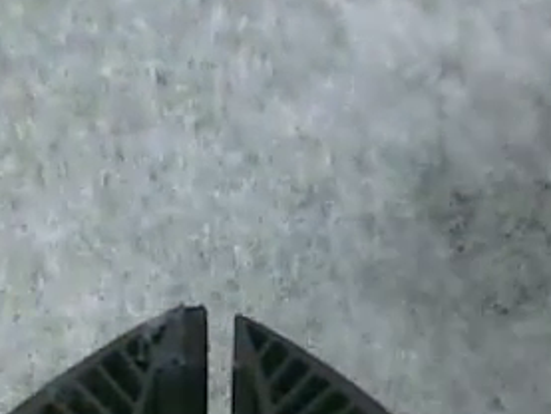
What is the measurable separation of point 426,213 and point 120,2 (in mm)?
94

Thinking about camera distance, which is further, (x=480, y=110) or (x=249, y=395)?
(x=480, y=110)

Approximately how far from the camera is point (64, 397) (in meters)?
0.11

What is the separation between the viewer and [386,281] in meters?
0.22

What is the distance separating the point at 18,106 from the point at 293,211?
2.91 inches

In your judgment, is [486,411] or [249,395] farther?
[486,411]

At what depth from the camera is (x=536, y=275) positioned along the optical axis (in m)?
0.22

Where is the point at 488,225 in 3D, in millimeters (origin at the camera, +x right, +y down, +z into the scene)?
(53, 5, 221)

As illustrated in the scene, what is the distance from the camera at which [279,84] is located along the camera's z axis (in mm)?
226

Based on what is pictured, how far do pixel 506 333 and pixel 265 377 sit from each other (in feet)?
0.37

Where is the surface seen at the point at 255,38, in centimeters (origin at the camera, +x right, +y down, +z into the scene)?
(-0.5, -4.3, 22.7)

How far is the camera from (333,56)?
0.23 metres

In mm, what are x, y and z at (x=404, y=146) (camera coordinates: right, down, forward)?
(32, -15, 224)

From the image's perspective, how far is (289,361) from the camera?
121mm

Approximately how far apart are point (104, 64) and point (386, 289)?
9.0 cm

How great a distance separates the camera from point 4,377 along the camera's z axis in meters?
0.22

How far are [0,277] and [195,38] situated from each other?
76 millimetres

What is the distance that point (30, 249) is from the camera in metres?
0.22

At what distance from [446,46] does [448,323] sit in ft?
0.23

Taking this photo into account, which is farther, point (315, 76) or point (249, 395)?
point (315, 76)

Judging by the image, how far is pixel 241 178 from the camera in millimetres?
223
